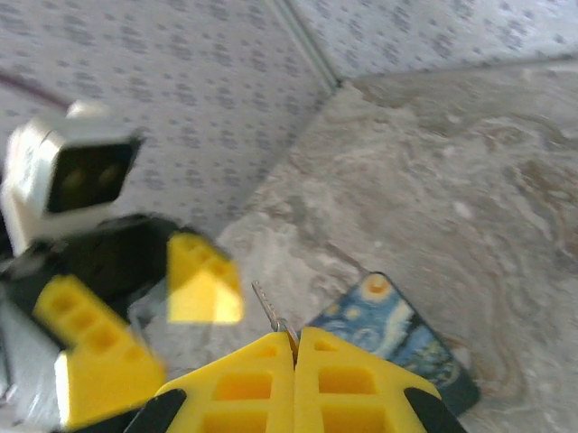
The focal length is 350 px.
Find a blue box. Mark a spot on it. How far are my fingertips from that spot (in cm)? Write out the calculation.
Where the fingertips would meet: at (294, 350), depth: about 9.3 cm
Blue box: at (402, 343), depth: about 30.4 cm
Forward = object depth - fingertip depth = 30.4 - 9.3 = 21.1 cm
Right of the fingertips: about 9.6 cm
Down from the fingertips: about 7.4 cm
Distance = sqrt(forward^2 + right^2 + down^2) = sqrt(21.1^2 + 9.6^2 + 7.4^2) = 24.3 cm
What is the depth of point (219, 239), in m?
0.743
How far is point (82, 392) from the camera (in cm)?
13.2
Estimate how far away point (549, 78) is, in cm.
47.4
